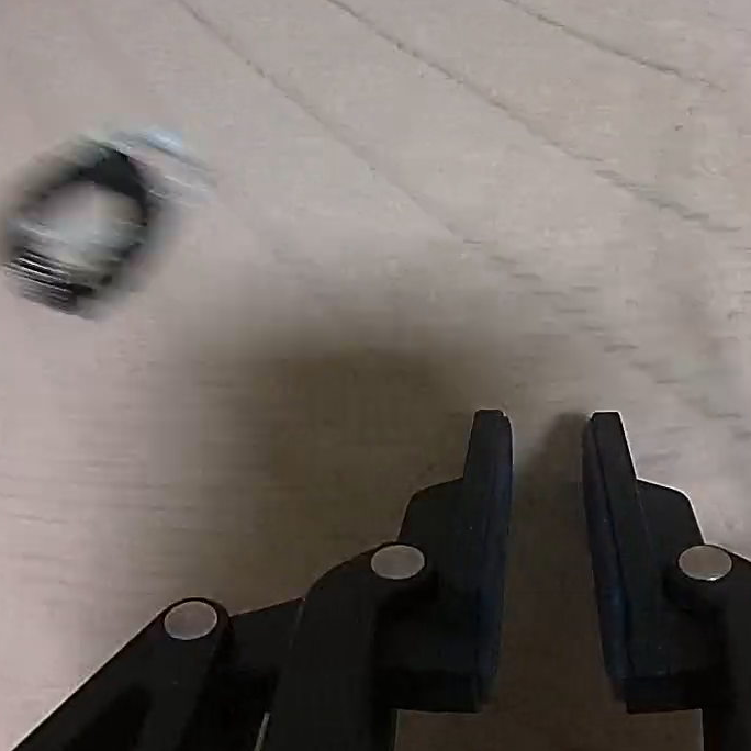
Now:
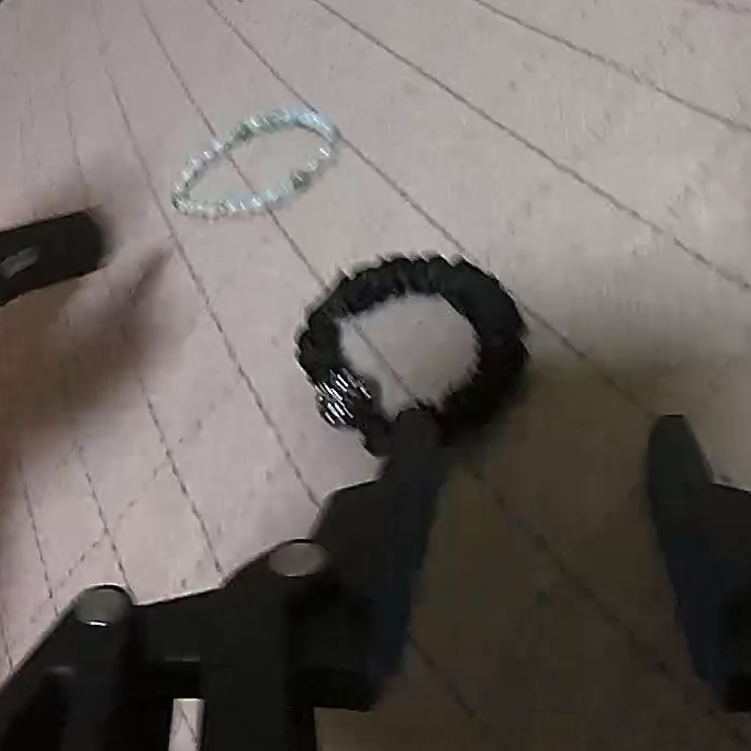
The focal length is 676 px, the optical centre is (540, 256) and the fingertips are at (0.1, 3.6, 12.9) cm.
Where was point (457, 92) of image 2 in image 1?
[331, 123]
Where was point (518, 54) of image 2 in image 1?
[403, 86]
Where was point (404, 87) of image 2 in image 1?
[270, 110]
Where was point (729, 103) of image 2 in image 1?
[634, 168]
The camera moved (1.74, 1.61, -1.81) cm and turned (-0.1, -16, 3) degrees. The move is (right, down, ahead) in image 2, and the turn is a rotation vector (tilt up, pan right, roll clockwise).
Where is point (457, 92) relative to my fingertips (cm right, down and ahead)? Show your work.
Match in image 1: (331, 123)
Lens distortion: too large to triangulate
Depth by eye ≈ 20.3 cm
Right of the camera ≈ -2.6 cm
Down from the camera ≈ -5.1 cm
From the fingertips = (right, down, depth) − fingertips = (-2.6, -5.1, 20.3) − (0.1, 3.6, 12.9) = (-2.7, -8.7, 7.4) cm
If I closed now, would that point be between the fingertips? no
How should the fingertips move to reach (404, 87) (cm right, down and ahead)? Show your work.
Match in image 1: (270, 110)
Lens distortion: too large to triangulate
Depth by eye ≈ 21.3 cm
Right of the camera ≈ -4.4 cm
Down from the camera ≈ -5.6 cm
From the fingertips = (right, down, depth) − fingertips = (-4.4, -5.6, 21.3) − (0.1, 3.6, 12.9) = (-4.5, -9.2, 8.4) cm
If I closed now, would that point be between the fingertips? no
